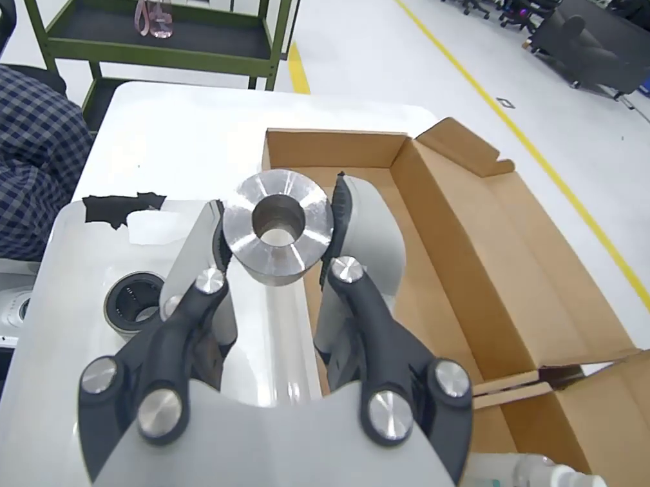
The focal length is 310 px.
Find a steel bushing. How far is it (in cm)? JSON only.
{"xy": [274, 261], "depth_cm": 10.7}
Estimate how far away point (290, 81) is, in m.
1.741
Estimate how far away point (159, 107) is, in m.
0.497
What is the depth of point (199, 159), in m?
0.445
